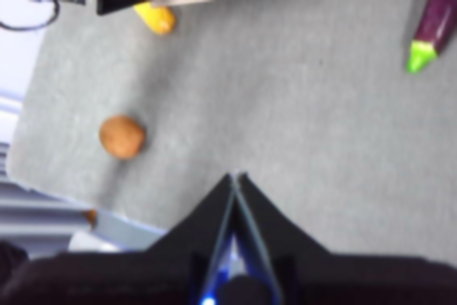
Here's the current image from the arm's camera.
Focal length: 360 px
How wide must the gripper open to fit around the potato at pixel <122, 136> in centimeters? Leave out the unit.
7.8
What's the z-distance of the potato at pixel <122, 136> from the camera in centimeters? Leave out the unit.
56.1
